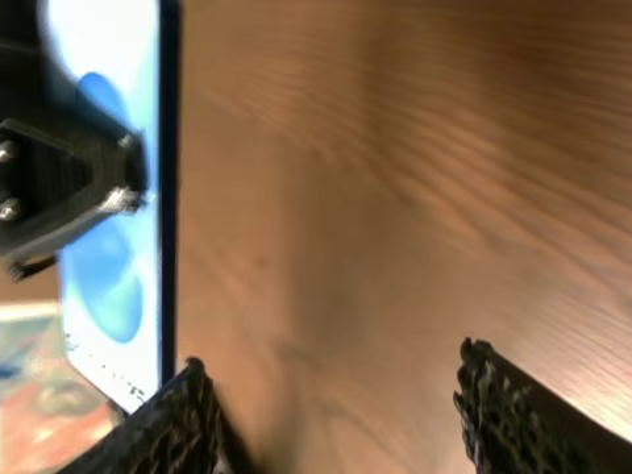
The point at (32, 177) lies at roughly 6.1 inches from the camera.
The estimated depth of the point at (423, 366) from the camera is 12.1 inches.
The image puts the point at (279, 303) at a depth of 18.8 inches.
In this image, the depth of the point at (477, 127) is roughly 10.9 inches.
The distance from the camera to the point at (166, 324) is 5.8 inches.
The point at (170, 387) appears at a camera distance of 3.2 inches.
Straight-line distance, the point at (32, 177) to the point at (166, 324): 2.9 inches.
Along the camera's viewing axis, the point at (529, 447) is 2.5 inches out.
